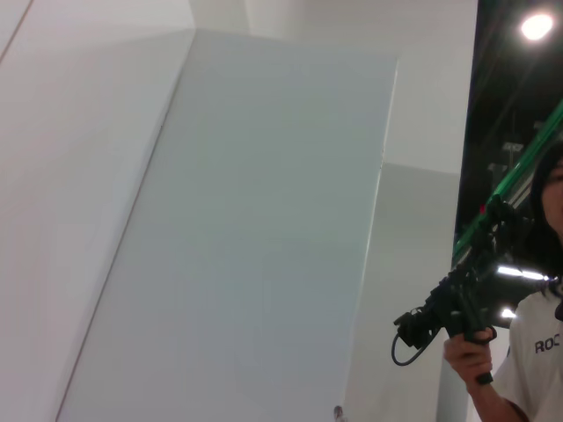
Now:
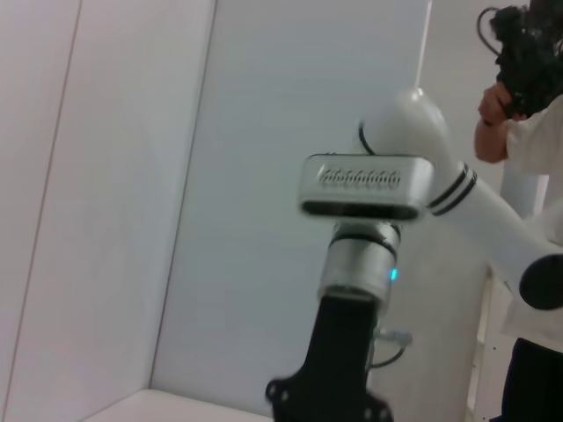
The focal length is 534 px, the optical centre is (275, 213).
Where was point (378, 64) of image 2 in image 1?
[330, 221]
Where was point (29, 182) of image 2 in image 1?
out of view
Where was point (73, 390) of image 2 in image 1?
out of view
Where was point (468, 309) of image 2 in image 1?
out of view
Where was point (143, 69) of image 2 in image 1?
[56, 189]
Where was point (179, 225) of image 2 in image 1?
[68, 395]
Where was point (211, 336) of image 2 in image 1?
out of view
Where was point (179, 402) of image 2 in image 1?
out of view
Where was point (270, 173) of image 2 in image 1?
[196, 334]
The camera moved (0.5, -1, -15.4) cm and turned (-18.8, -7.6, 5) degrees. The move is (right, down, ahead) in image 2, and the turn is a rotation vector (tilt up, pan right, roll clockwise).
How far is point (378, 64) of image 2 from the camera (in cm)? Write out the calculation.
Same point in image 1: (330, 221)
Lens distortion: small
Without the rotation = (330, 221) rotated by (18.8, 7.6, -5) degrees = (401, 29)
Shift in y = 29 - 64 = -35 px
Pixels from centre = 29 - 213 = -184 px
Depth = (focal length * move down - pixels from centre * move ahead) / shift = (534 * (-1) - (-184) * (-15.4)) / (-35) = (-534 - 2833.6) / (-35) = -3367.6 / (-35) = 96.2 cm
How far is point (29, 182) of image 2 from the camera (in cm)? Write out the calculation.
Same point in image 1: out of view, so can't triangulate
Depth by eye ≈ 60.8 cm
